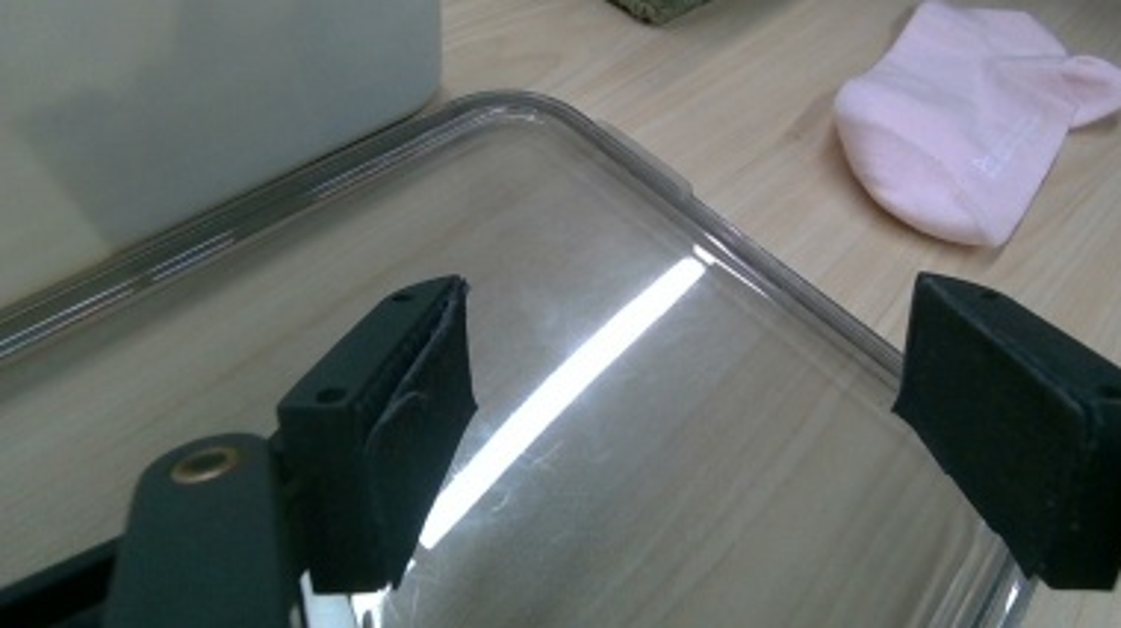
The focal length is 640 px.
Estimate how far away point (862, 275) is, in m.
0.200
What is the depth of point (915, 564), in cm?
14.6
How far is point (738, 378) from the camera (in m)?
0.170
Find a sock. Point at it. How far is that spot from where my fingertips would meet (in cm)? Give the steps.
Where the fingertips would meet: pixel (681, 317), depth ≈ 11.4 cm
Sock: pixel (980, 125), depth ≈ 25.7 cm
Ahead = object depth − fingertip depth = 25.7 − 11.4 = 14.3 cm
Right of the fingertips ≈ 13.3 cm
Down from the fingertips ≈ -6.8 cm
Distance = √(ahead² + right² + down²) = √(14.3² + 13.3² + (-6.8)²) = 20.7 cm
